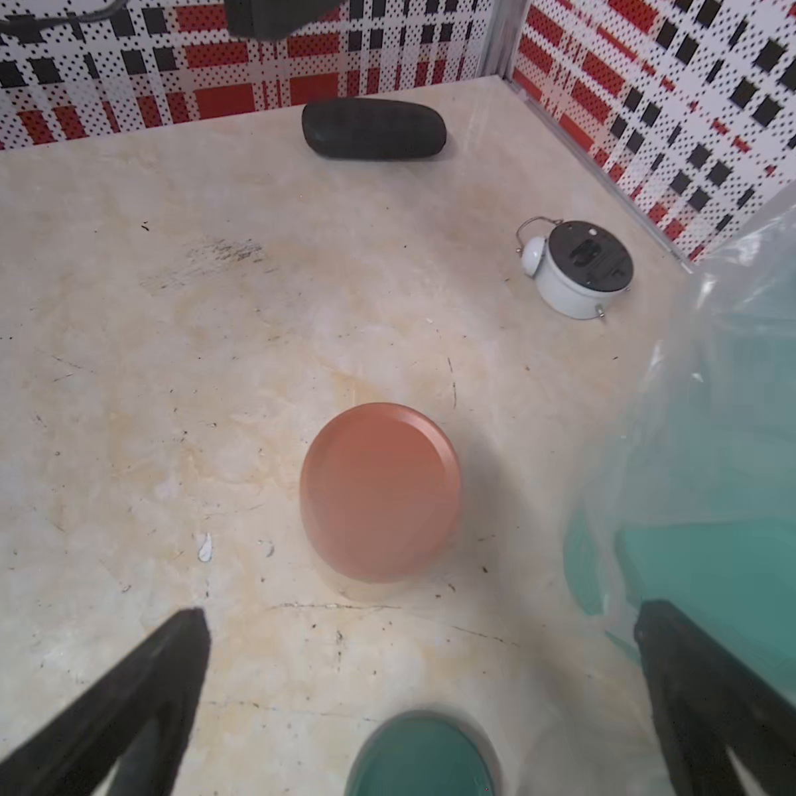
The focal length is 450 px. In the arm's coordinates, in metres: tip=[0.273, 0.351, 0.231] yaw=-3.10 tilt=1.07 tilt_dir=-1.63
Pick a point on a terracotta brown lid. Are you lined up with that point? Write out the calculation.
Terracotta brown lid: at (381, 479)
Spot straight below the gripper: (351, 691)
Offset right in the picture ≈ -0.001 m
Offset up in the picture ≈ 0.078 m
Picture right, in the arm's axes = (cos(yaw), sin(yaw)) = (cos(-3.10), sin(-3.10)) = (-0.999, -0.042)
Picture up, in the arm's axes = (-sin(yaw), cos(yaw)) = (0.042, -0.999)
Move = offset right · picture right + offset up · picture up = -0.001 · (-0.999, -0.042) + 0.078 · (0.042, -0.999) = (0.004, -0.078) m
Goal = tip + move = (0.273, 0.351) + (0.004, -0.078) = (0.277, 0.273) m
Distance to move = √(0.004² + (-0.078)²) = 0.078 m
Lined up (within 0.02 m)? 0.078 ≥ 0.02, so no
